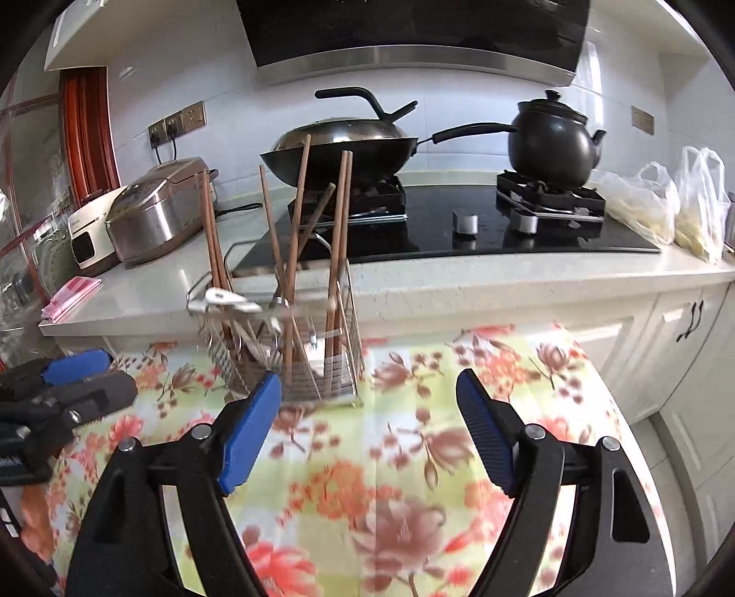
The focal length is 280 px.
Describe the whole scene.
This is a kitchen with a pale countertop holding a black gas stove, a wok, a dark kettle, some countertop appliances and plastic bags. In front is a surface covered with a floral cloth, where a wire basket holds chopsticks and other utensils. Black gripper jaws with blue pads reach in from the bottom of the view.

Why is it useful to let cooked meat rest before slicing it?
Resting helps the meat hold on to more of its juices when it is cut.

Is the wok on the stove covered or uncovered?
Covered with a lid

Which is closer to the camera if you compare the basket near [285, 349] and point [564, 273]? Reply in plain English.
Weighing the basket near [285, 349] against point [564, 273] for camera distance, the nearer is the basket near [285, 349].

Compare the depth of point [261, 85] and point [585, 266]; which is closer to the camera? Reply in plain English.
Between point [585, 266] and point [261, 85], the nearer to the camera turns out to be point [585, 266].

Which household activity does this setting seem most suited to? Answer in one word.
Cooking

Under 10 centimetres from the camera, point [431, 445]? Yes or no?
No

